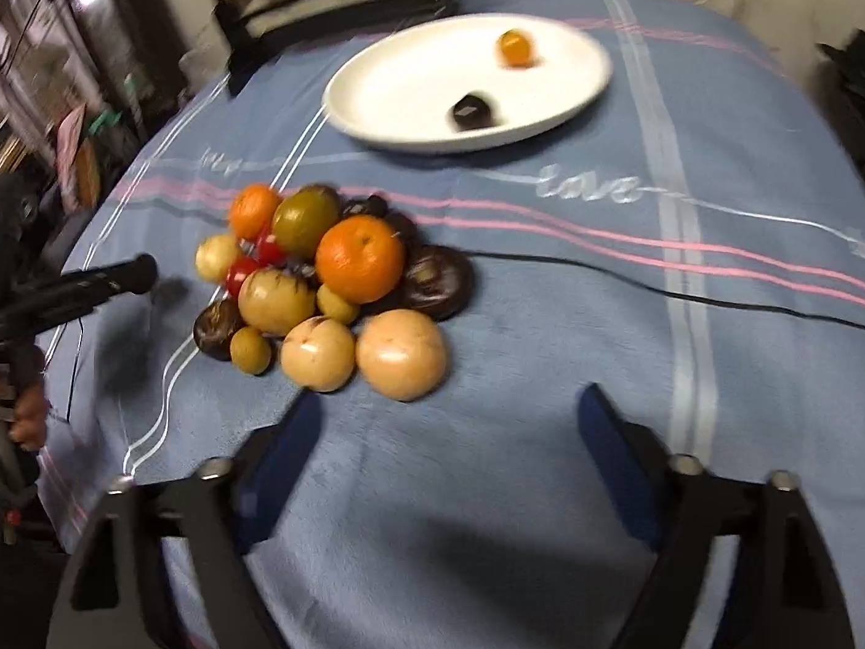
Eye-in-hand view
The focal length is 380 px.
**What width must the gripper clear to close on the big orange @ (359, 263)? Reply in plain English.**
Looks like 4.4 centimeters.

**Could you estimate how far the tan fruit @ (318, 349) is from the camera? Reply in plain English.**
Looks like 17.9 centimeters.

**Which sits further from the lens, the white plate @ (393, 96) or the big orange @ (359, 263)? Reply in plain English.**
It would be the white plate.

